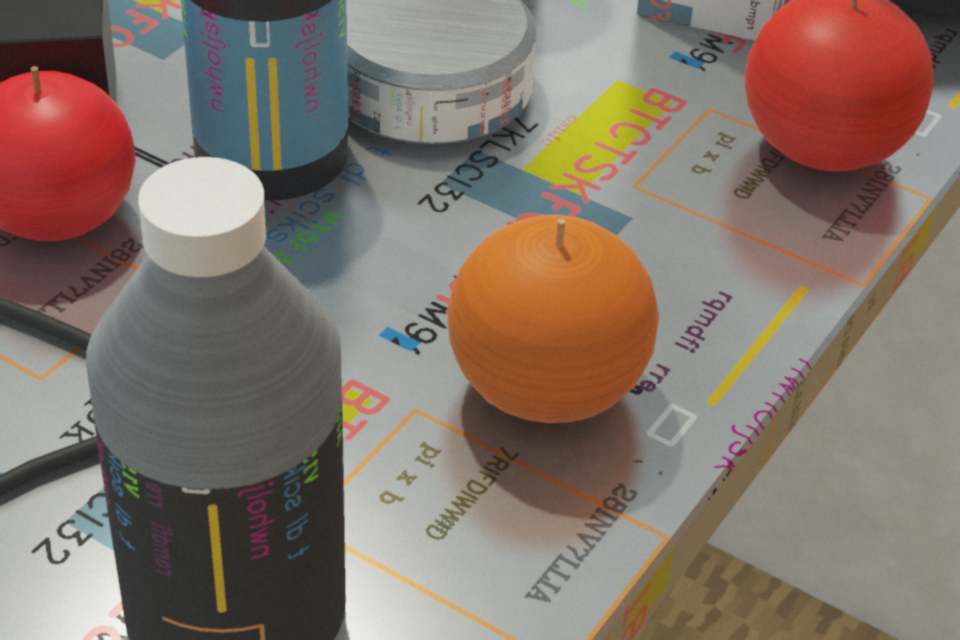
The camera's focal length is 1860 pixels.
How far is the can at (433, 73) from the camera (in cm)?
75.8
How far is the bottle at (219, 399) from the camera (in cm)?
47.6
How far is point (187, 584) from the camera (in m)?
0.501
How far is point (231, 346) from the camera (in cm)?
45.8
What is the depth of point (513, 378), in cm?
60.1
